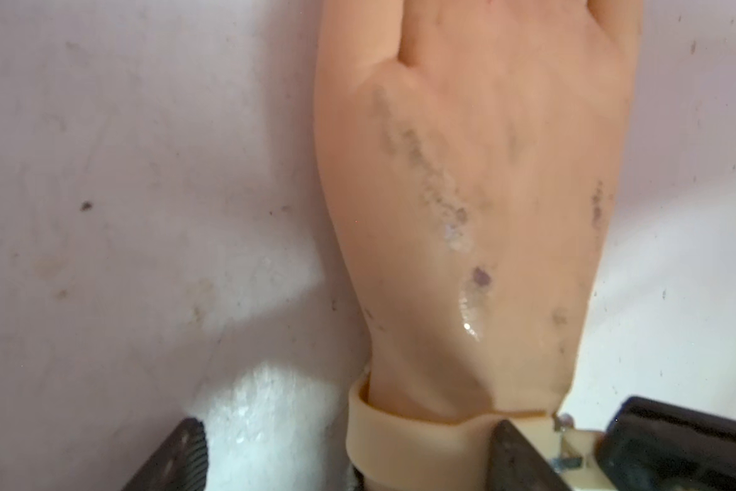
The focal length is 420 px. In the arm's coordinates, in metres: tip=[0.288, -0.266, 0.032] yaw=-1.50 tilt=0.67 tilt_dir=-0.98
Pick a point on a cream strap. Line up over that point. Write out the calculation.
Cream strap: pixel (389, 453)
Spot straight below the gripper: (294, 400)
Gap right in the image ≈ 0.012 m
Gap up in the image ≈ -0.004 m
Image right, in the arm's axes = (cos(yaw), sin(yaw)) = (cos(-1.50), sin(-1.50)) = (0.071, -0.997)
Image up, in the arm's axes = (-sin(yaw), cos(yaw)) = (0.997, 0.071)
Move = gap right · image right + gap up · image up = 0.012 · (0.071, -0.997) + (-0.004) · (0.997, 0.071) = (-0.003, -0.012) m
New position = tip + move = (0.288, -0.266) + (-0.003, -0.012) = (0.285, -0.278) m
Length of the move = √((-0.003)² + (-0.012)²) = 0.012 m
Lined up before moving (within 0.02 m)? 0.012 < 0.02, so yes
